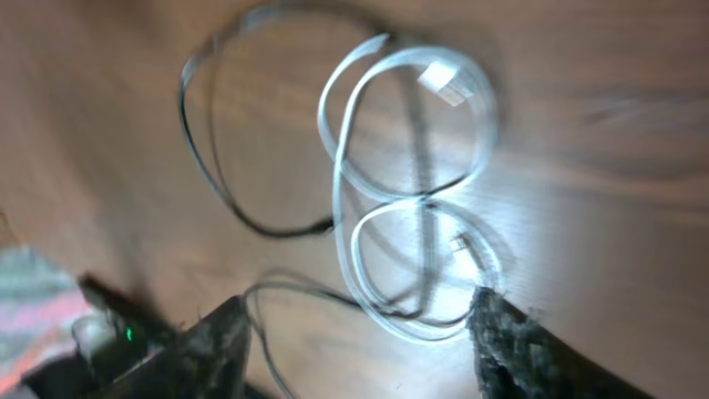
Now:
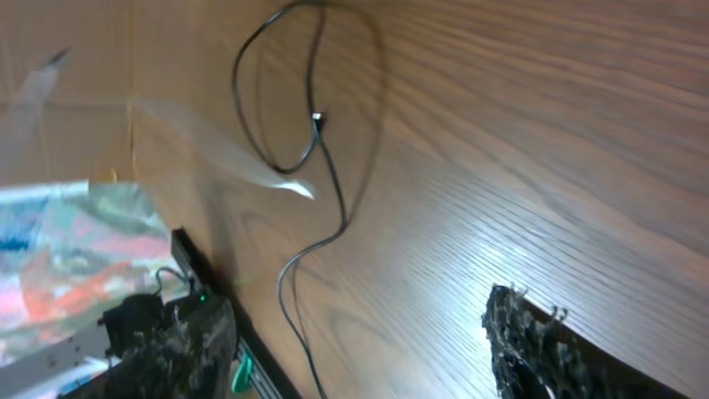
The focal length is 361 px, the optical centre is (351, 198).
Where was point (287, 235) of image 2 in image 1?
[174, 241]
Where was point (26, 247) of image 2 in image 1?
out of view
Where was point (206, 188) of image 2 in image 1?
[88, 225]
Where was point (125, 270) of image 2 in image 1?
[56, 337]
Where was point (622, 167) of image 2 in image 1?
[378, 77]
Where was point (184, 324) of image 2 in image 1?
on the gripper
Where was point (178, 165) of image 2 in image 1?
[53, 211]
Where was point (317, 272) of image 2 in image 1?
[211, 264]
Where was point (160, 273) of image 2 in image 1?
[80, 325]
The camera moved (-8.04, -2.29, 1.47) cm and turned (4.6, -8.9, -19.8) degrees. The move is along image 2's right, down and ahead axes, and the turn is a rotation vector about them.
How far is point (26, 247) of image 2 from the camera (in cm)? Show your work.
Same point in image 1: out of view, so can't triangulate
Depth by eye ≈ 91.2 cm
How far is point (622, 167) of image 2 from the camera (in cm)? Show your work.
Same point in image 1: (378, 77)
Lens distortion: small
With the camera's turn undone = (378, 77) rotated by (-4.6, 8.9, 19.8) degrees = (469, 131)
Parallax in x = 469 − 622 = -153 px
Pixels from centre = 469 − 351 = 118 px
Depth = (focal length × move right − pixels from centre × move ahead) / parallax = (361 × (-8.04) − 118 × 1.47) / (-153) = (-2902.44 − 173.46) / (-153) = -3075.9 / (-153) = 20.1 cm
